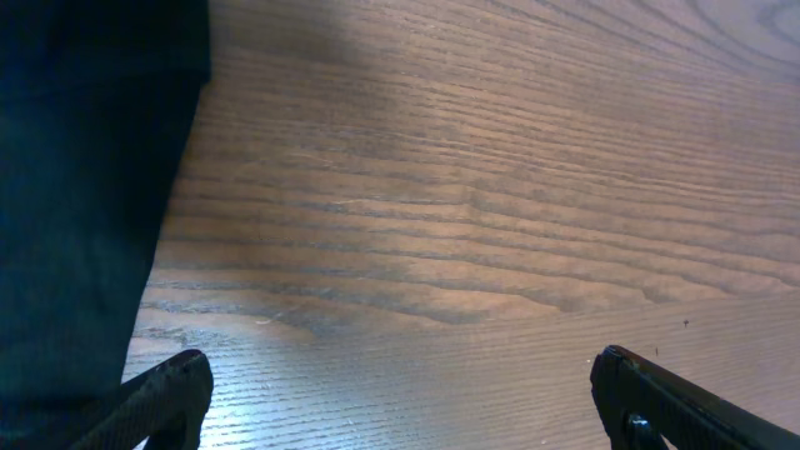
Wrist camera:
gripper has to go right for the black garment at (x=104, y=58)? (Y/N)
N
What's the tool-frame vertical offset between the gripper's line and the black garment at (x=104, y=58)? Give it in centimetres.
On the wrist cam picture, the black garment at (x=104, y=58) is away from where the fingers aim, vertically, by 6.1cm up.
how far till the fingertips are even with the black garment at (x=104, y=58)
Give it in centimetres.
To be level with the black garment at (x=104, y=58), the gripper must still advance 11.3cm.
